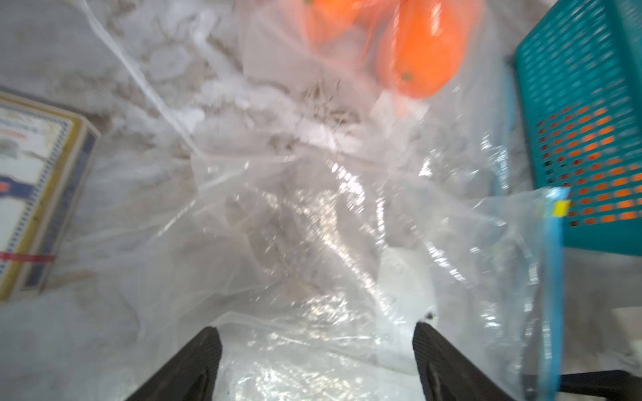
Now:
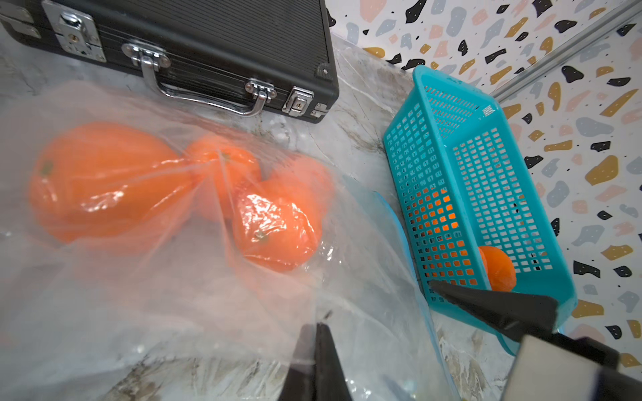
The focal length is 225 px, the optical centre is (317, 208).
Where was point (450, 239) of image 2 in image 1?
[615, 164]
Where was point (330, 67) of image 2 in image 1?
out of view
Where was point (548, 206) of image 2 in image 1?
out of view
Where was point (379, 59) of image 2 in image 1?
out of view
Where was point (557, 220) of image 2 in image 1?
out of view
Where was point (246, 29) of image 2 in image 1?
out of view
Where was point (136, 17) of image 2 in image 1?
out of view
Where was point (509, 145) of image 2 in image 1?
out of view
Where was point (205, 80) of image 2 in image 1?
out of view
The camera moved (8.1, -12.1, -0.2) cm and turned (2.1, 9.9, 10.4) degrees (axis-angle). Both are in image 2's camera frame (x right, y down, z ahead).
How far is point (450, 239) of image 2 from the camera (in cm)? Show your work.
In image 1: (615, 164)
Lens distortion: small
Without the rotation = (615, 164) rotated by (-2.1, -9.9, -10.4) degrees = (516, 139)
Parallax in y = 139 - 239 = -100 px
Pixels from centre = 139 - 208 = -69 px
Depth = (focal length × move down - pixels from centre × move ahead) / parallax = (225 × (-12.1) - (-69) × (-0.2)) / (-100) = (-2722.5 - 13.8) / (-100) = -2736.3 / (-100) = 27.4 cm
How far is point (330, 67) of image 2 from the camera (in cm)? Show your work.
In image 1: out of view, so can't triangulate
Estimated depth ≈ 27.7 cm
